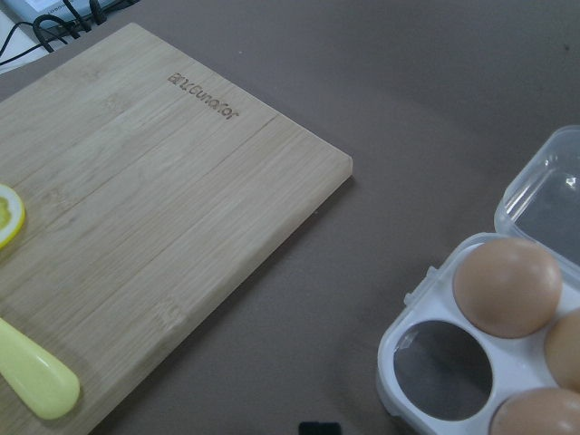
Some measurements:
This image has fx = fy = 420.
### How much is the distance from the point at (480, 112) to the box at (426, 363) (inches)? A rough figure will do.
7

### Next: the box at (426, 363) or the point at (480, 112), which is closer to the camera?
box at (426, 363)

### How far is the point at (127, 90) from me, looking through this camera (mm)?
314

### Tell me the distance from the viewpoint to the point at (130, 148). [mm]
283

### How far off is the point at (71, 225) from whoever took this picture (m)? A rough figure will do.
0.25

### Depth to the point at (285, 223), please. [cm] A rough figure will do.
25

